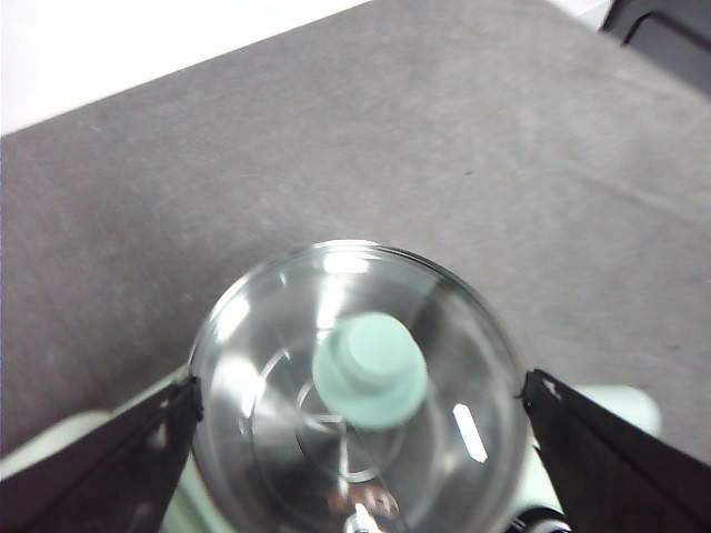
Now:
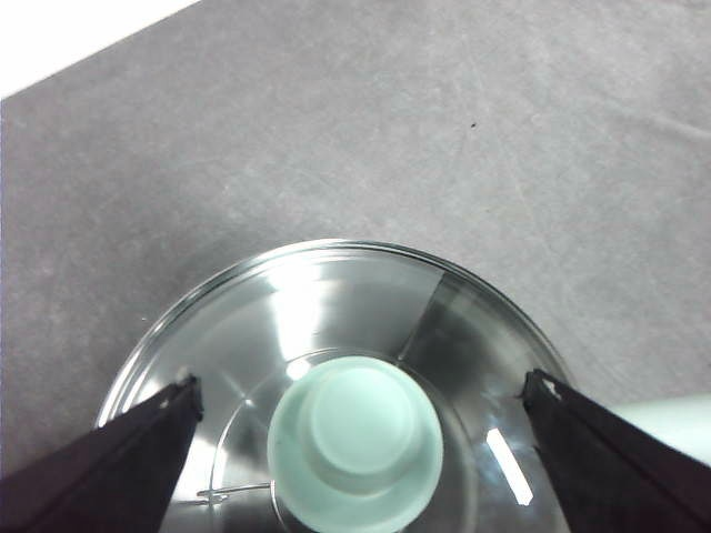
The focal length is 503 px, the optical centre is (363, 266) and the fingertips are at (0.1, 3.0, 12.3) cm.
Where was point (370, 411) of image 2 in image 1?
[385, 341]
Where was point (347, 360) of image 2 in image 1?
[370, 314]
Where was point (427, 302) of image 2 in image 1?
[424, 299]
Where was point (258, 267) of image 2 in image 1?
[304, 255]
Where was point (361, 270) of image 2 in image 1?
[378, 267]
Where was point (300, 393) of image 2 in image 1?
[338, 332]
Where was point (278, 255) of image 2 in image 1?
[319, 248]
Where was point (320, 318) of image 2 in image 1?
[343, 301]
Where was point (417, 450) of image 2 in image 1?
[412, 370]
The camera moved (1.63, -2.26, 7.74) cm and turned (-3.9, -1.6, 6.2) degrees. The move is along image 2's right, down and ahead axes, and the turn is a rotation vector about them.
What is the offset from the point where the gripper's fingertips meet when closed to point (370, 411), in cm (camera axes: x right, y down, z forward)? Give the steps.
In image 1: (385, 341)
Lens distortion: small
Corrected for the turn = (385, 341) rotated by (3.9, 1.6, -6.2) degrees = (405, 303)
Shift in y = 303 - 411 = -108 px
Pixels from centre = 303 - 266 = 37 px
Depth = (focal length * move down - pixels from centre * move ahead) / shift = (503 * (-2.26) - 37 * 7.74) / (-108) = (-1136.78 - 286.38) / (-108) = -1423.16 / (-108) = 13.2 cm
Right of the camera = (x - centre x) * depth / focal length = (370 - 363) * 13.2 / 503 = 0.2 cm
Down from the camera = (y - centre y) * depth / focal length = (411 - 266) * 13.2 / 503 = 3.8 cm
Offset = (right, down, depth) - fingertips = (0.2, 3.8, 13.2) - (0.1, 3.0, 12.3) = (0.1, 0.8, 0.9) cm
Is that point where the fingertips would close? maybe
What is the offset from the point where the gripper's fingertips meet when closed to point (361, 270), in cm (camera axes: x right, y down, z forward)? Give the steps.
In image 1: (378, 267)
Lens distortion: small
Corrected for the turn = (378, 267) rotated by (3.9, 1.6, -6.2) degrees = (390, 230)
Shift in y = 230 - 270 = -40 px
Pixels from centre = 230 - 266 = -36 px
Depth = (focal length * move down - pixels from centre * move ahead) / shift = (503 * (-2.26) - (-36) * 7.74) / (-40) = (-1136.78 - (-278.64)) / (-40) = -858.14 / (-40) = 21.5 cm
Right of the camera = (x - centre x) * depth / focal length = (361 - 363) * 21.5 / 503 = -0.1 cm
Down from the camera = (y - centre y) * depth / focal length = (270 - 266) * 21.5 / 503 = 0.2 cm
Offset = (right, down, depth) - fingertips = (-0.1, 0.2, 21.5) - (0.1, 3.0, 12.3) = (-0.2, -2.8, 9.2) cm
Is that point where the fingertips would close? no
